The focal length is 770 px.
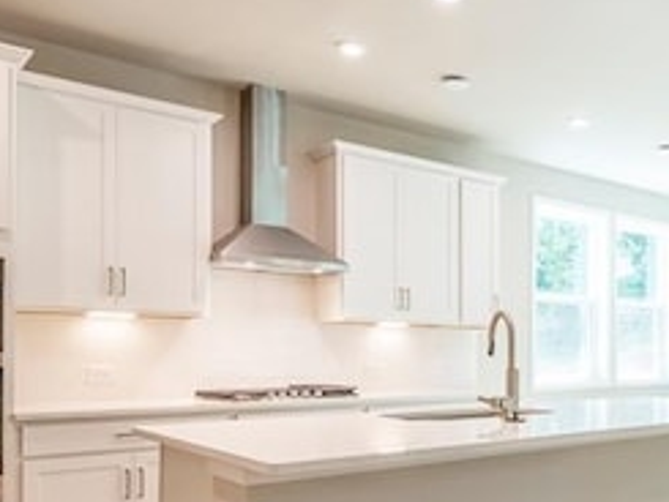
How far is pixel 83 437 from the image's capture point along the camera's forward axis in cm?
382

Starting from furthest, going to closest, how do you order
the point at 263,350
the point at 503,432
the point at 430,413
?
the point at 263,350 → the point at 430,413 → the point at 503,432

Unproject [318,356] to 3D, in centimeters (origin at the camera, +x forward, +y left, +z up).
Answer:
(519, 8, -69)

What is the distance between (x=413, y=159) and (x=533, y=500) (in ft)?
10.1

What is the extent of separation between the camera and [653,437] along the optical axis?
2.93 metres

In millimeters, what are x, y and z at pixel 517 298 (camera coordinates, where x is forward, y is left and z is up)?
(6131, -1480, -380)

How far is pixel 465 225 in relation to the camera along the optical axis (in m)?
5.48

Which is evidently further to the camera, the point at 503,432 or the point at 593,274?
the point at 593,274

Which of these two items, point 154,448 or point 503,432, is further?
point 154,448

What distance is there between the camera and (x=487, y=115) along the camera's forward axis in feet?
17.0

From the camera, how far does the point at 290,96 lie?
5.16 metres

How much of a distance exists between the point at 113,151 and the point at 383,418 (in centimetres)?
214

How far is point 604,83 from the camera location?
14.3ft

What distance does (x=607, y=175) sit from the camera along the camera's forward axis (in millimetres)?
6562

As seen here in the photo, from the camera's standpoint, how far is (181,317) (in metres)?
4.69

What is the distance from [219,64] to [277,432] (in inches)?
105

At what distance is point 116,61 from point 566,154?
317 cm

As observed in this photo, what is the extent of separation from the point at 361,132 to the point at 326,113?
11.2 inches

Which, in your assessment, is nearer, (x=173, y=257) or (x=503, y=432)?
(x=503, y=432)

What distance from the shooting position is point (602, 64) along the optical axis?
4082 mm

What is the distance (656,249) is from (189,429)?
229 inches

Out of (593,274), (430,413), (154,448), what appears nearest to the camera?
(430,413)

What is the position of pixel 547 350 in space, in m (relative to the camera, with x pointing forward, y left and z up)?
(6.33, -1.80, -0.84)
